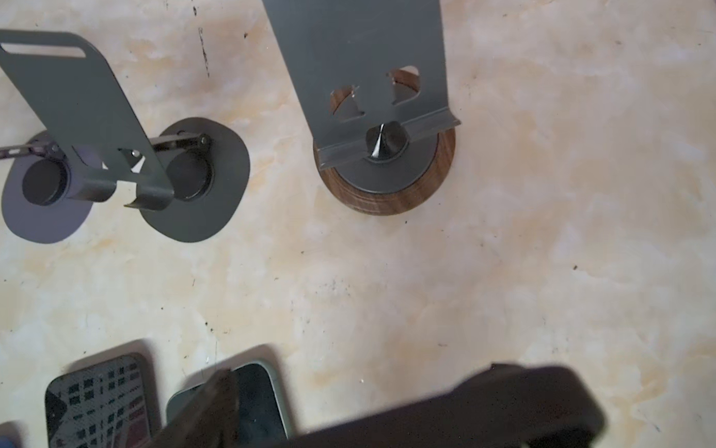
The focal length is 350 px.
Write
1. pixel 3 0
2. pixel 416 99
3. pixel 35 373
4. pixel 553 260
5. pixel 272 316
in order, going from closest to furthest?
1. pixel 416 99
2. pixel 553 260
3. pixel 272 316
4. pixel 35 373
5. pixel 3 0

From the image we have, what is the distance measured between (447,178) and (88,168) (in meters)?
0.207

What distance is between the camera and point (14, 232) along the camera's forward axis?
265 millimetres

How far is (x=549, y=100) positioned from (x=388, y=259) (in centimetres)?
14.0

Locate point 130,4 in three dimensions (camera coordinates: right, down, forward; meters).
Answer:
(-0.188, -0.170, 0.277)

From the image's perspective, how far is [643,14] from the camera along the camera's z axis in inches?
8.41

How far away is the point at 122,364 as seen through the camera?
0.228 metres

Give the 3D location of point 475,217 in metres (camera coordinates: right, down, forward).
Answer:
(0.073, -0.005, 0.215)

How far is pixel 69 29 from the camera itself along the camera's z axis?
0.929 feet

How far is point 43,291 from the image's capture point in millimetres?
255

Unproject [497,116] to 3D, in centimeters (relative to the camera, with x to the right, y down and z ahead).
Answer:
(9.1, -6.6, 22.0)

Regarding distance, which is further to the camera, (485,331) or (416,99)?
(485,331)

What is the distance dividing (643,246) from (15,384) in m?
0.412

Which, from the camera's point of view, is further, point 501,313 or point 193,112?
point 193,112

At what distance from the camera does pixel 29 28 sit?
290 millimetres

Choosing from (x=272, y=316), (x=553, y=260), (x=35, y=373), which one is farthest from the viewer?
(x=35, y=373)

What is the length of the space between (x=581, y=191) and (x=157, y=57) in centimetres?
31.6

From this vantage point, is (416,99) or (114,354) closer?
(416,99)

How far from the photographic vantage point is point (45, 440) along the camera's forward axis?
24.1 cm

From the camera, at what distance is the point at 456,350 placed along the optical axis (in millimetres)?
208

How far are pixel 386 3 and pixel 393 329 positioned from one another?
164mm

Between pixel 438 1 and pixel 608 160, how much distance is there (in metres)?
0.149

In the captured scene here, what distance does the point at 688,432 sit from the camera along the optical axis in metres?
0.186
